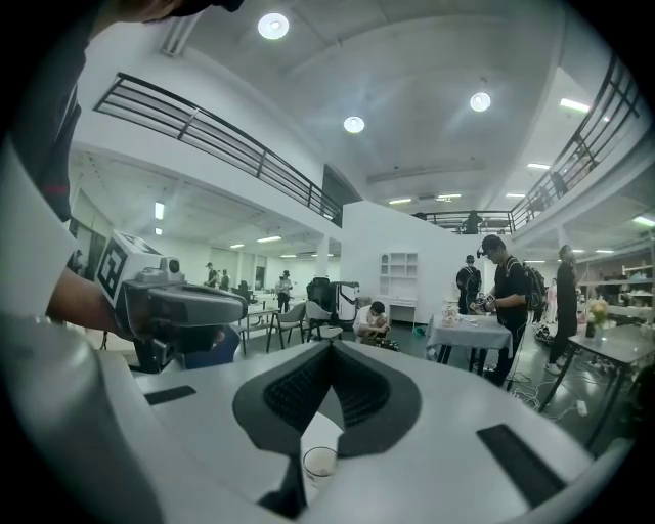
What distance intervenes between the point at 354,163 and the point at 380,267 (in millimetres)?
4936

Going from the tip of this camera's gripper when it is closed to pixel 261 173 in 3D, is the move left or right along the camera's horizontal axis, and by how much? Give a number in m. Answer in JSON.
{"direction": "left", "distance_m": 1.566}

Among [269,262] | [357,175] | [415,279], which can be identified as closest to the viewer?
[415,279]

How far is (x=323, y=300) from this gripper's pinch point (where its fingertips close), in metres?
3.562

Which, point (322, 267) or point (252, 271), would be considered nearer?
point (322, 267)

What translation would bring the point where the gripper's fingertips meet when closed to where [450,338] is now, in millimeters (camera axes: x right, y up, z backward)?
(1178, -688, -1080)

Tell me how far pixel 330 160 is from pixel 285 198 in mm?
3210

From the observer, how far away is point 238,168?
8.219ft

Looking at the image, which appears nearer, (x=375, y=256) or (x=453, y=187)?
(x=375, y=256)

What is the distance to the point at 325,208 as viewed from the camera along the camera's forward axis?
5.344 meters

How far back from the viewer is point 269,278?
768.6 centimetres

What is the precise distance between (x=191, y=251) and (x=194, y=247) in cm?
21.9

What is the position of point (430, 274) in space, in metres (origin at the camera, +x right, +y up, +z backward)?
(2.857, -0.366, -3.956)

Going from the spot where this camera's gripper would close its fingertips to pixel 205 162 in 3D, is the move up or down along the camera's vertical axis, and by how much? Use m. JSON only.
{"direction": "up", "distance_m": 1.780}

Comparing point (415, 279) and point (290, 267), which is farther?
point (290, 267)

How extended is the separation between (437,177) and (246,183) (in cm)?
859.9

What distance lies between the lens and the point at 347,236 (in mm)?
5277

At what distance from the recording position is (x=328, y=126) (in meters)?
4.292

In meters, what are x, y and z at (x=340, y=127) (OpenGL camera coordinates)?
(0.356, 4.664, -4.363)

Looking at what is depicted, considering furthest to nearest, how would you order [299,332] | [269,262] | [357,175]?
[269,262] > [357,175] > [299,332]

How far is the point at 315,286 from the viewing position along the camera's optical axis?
11.000 ft

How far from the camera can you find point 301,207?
3833mm

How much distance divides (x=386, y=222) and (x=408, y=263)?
4.854 feet

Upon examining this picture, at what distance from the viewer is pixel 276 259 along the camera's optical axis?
7.841 m

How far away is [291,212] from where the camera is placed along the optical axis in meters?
3.600

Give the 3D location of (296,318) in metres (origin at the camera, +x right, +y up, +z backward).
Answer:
(-0.543, -0.918, -2.383)

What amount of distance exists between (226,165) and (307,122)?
3.526m
